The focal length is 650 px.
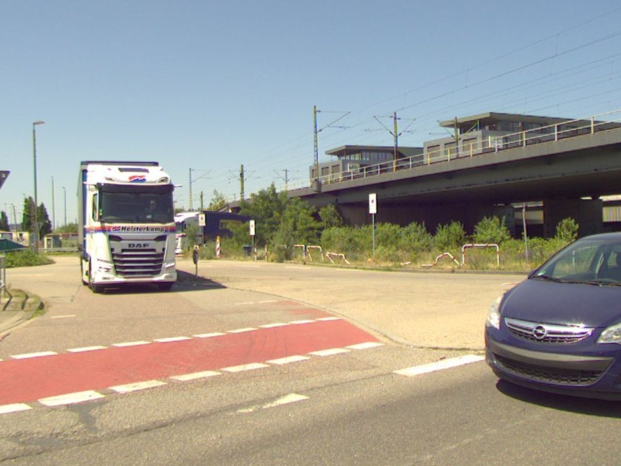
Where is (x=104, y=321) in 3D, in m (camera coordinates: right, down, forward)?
(-3.70, 1.54, 11.44)

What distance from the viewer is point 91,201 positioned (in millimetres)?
20024

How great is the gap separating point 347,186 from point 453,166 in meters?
17.5

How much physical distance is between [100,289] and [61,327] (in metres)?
9.11

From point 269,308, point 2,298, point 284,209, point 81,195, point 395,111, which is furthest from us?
point 395,111

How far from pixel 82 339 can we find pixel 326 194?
65664mm

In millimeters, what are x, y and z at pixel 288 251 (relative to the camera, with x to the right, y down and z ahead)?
(-1364, 1054, 38238)

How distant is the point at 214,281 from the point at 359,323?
1296 centimetres

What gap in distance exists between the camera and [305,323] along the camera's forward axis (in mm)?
11031

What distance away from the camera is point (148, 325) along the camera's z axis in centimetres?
1092

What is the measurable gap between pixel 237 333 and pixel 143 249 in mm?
9780

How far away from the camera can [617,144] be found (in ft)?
123

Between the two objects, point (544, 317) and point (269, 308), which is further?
point (269, 308)

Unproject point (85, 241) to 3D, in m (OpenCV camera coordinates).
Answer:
(-7.54, 0.29, 21.27)

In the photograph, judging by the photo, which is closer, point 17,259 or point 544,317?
point 544,317

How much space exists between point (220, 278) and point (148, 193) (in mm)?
5052

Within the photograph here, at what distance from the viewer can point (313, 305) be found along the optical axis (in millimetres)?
14482

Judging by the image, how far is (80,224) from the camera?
2116 cm

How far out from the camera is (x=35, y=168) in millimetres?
46721

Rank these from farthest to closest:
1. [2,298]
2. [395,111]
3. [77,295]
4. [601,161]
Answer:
[395,111], [601,161], [77,295], [2,298]

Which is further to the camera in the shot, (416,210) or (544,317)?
(416,210)

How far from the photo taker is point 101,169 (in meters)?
19.3

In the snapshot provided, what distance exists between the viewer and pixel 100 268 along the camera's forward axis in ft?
62.5
